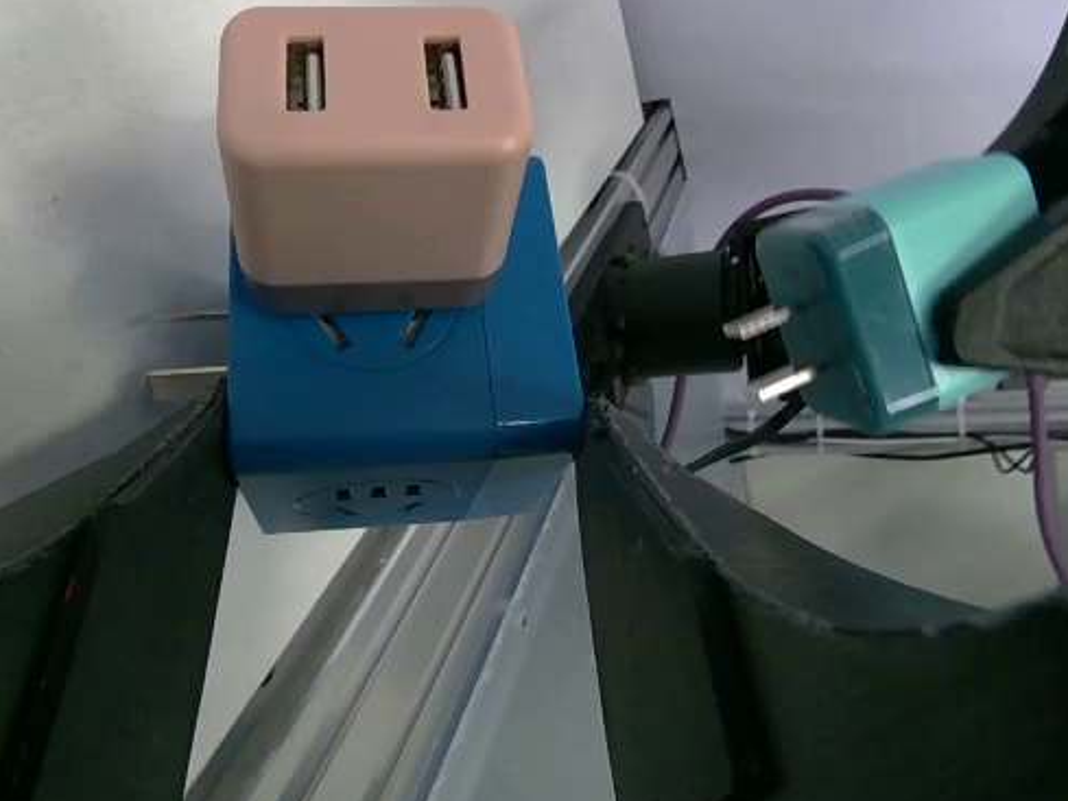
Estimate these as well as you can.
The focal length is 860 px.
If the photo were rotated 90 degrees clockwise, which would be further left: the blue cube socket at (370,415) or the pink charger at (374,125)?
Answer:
the blue cube socket
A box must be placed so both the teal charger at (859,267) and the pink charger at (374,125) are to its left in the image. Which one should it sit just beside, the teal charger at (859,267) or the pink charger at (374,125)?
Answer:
the teal charger
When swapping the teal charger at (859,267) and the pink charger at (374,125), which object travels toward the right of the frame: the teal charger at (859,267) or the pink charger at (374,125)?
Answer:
the pink charger
